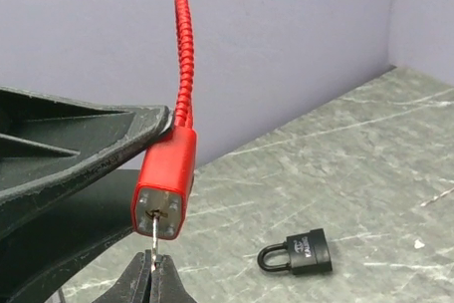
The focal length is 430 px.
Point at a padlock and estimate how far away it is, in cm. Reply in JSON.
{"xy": [304, 246], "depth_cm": 53.6}
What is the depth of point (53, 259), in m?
0.177
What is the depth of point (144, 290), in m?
0.107
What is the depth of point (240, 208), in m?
0.648
